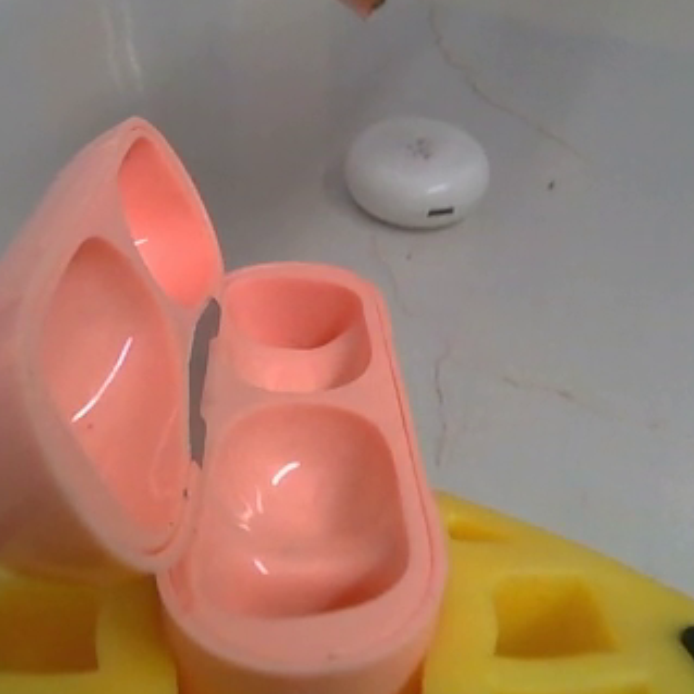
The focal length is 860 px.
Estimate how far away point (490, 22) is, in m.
0.418
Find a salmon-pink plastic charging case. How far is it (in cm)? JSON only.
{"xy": [294, 553], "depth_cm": 7.1}
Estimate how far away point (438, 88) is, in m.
0.367
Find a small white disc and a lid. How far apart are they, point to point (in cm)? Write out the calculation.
Small white disc: at (414, 170), depth ≈ 28.4 cm
Lid: at (53, 416), depth ≈ 5.6 cm
Difference across the image ≈ 6.5 cm
Depth difference = 28.4 − 5.6 = 22.8 cm
Total distance = √(difference across the image² + depth difference²) = √(6.5² + 22.8²) = 23.7 cm
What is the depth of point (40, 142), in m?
0.331
